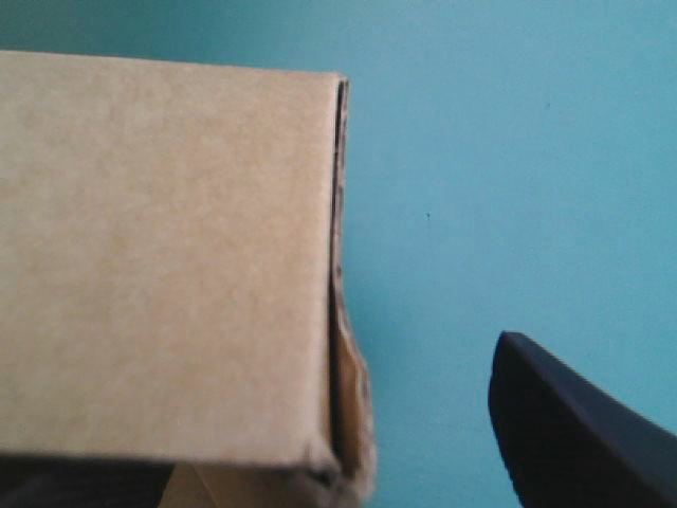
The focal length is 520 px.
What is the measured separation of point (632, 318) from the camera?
0.892 feet

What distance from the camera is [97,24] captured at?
272 mm

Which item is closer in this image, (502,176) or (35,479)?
(35,479)

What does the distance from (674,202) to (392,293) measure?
0.158 metres

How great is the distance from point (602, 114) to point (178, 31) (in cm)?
22.8

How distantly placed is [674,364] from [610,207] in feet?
0.283

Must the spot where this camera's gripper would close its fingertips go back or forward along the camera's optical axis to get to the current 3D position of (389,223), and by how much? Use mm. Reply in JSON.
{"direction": "forward", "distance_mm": 146}

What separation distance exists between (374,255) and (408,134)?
0.216 ft

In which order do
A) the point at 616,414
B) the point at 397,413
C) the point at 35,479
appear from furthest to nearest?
the point at 397,413 → the point at 616,414 → the point at 35,479

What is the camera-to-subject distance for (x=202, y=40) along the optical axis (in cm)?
27.4

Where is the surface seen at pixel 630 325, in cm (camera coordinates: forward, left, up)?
(27.1, -15.1, -4.9)

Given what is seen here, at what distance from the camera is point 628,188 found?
0.278 meters

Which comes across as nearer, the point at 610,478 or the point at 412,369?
the point at 610,478

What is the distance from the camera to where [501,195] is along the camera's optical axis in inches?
10.76

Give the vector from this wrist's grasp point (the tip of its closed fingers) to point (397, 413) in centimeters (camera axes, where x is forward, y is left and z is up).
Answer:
(13.7, -2.8, -5.9)

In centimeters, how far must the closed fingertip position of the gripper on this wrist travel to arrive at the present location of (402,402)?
15.1

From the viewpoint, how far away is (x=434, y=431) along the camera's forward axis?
259mm

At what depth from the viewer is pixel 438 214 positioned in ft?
0.887

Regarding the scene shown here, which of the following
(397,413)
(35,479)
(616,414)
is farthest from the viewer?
(397,413)

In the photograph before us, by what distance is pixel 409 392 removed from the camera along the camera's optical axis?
0.855ft

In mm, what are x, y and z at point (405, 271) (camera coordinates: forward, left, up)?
(266, -35, -21)

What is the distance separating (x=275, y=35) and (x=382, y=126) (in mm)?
74

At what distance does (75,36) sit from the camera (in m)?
0.271

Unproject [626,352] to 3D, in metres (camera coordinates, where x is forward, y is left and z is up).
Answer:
(0.270, -0.148, -0.063)

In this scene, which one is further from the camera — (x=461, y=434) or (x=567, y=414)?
(x=461, y=434)

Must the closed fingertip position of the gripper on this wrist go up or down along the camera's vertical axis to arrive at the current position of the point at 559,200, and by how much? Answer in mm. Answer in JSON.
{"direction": "up", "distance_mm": 47}

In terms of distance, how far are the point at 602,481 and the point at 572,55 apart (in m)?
0.259
